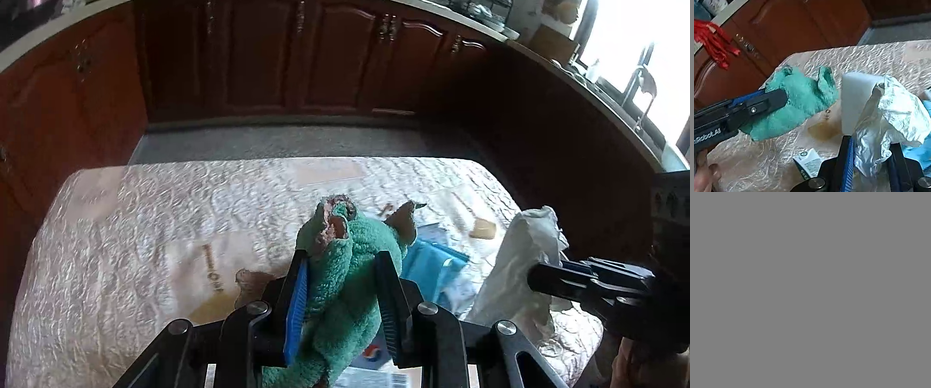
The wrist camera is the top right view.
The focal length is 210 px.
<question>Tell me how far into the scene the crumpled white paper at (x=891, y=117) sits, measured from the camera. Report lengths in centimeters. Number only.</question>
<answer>9.1</answer>
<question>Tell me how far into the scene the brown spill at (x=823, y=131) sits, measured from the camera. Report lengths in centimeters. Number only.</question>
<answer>36.3</answer>
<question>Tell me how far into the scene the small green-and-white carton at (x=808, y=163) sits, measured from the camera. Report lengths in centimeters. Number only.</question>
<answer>33.1</answer>
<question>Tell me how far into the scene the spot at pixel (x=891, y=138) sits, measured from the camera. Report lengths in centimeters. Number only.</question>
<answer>9.4</answer>
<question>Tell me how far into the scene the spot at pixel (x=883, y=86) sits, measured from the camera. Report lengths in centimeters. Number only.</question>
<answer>10.6</answer>
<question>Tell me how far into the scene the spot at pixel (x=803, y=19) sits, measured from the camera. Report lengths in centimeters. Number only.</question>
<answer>103.3</answer>
